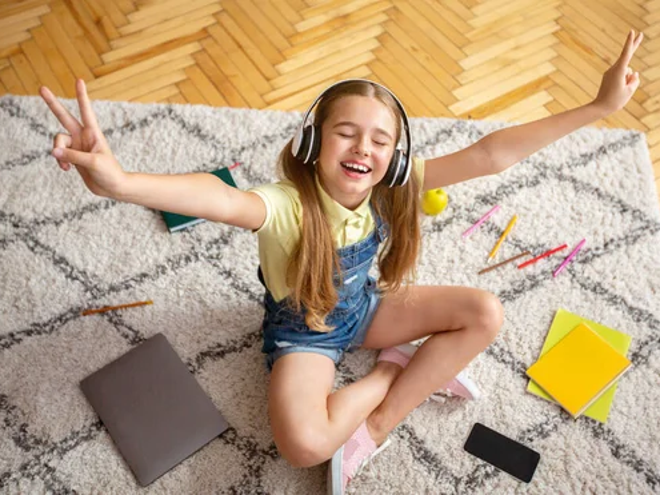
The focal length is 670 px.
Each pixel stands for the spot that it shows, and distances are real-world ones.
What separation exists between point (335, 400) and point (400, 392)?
0.46 ft

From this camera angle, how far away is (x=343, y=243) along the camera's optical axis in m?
1.21

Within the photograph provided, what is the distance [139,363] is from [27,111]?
2.80 feet

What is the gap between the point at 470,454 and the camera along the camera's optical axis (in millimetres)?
1368

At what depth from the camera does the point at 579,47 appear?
2.03m

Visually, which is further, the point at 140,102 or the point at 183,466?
the point at 140,102

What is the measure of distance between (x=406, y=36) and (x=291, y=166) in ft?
3.52

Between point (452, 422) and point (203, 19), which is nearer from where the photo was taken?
point (452, 422)

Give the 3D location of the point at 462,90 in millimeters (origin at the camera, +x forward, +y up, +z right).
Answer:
(1943, 456, 383)

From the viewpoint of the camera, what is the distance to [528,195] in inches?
68.1

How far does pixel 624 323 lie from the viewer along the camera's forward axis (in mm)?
1536

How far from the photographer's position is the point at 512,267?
5.31 ft

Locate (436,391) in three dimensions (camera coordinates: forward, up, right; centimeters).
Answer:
(143, -31, 23)

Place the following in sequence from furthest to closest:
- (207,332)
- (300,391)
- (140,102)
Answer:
(140,102), (207,332), (300,391)

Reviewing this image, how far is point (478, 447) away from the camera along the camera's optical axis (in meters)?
1.37

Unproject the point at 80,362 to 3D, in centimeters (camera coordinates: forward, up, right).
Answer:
(149, -25, -54)

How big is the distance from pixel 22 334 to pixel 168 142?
2.03ft

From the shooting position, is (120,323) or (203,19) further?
(203,19)

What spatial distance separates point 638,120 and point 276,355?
4.12ft

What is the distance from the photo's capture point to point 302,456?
125cm

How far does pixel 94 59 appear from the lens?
2.00 meters

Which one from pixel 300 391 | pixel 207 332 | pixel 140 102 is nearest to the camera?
pixel 300 391

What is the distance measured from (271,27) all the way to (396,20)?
390 mm
